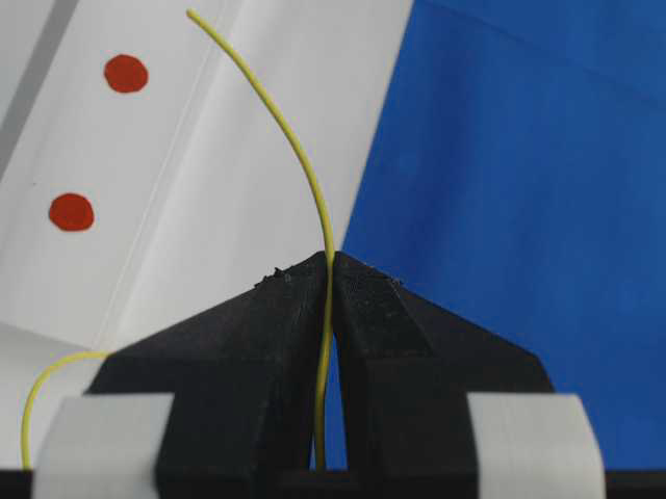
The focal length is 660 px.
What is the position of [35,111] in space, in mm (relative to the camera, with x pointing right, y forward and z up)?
(-112, 260, 53)

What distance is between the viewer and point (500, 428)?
6.7cm

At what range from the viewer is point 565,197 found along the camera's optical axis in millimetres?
347

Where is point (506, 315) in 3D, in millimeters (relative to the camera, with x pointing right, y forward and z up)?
(92, 331, -35)

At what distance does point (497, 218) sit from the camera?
33.7 cm

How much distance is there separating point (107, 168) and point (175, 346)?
199 millimetres

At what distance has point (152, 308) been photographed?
0.280 metres

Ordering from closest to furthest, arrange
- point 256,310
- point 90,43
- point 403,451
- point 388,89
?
1. point 403,451
2. point 256,310
3. point 90,43
4. point 388,89

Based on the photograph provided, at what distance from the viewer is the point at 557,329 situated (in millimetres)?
335

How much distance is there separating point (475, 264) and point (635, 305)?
0.090 metres

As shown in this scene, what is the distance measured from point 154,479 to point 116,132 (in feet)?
0.736

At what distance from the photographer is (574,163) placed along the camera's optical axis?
0.350 m

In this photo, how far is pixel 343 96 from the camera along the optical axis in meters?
0.311

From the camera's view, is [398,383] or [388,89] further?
[388,89]

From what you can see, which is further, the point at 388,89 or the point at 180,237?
the point at 388,89

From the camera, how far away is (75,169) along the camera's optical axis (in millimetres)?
261

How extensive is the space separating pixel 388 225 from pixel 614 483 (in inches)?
10.12

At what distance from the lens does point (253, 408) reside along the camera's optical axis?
68mm

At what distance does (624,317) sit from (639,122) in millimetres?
107

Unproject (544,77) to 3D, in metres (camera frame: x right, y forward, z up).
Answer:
(0.118, 0.350, 0.089)

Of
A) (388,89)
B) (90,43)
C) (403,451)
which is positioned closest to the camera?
(403,451)

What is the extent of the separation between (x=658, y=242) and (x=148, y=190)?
26.4 centimetres
